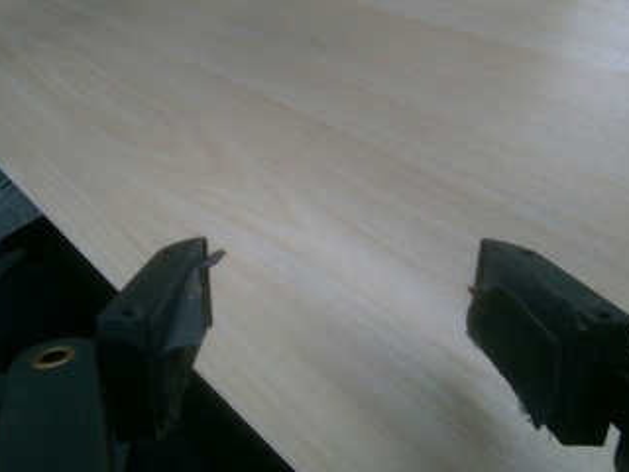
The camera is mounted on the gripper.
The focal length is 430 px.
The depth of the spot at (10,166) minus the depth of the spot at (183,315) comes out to 13.5 centimetres.
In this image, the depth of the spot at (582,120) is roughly 16.6 centimetres.
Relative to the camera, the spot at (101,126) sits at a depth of 21.9 centimetres.
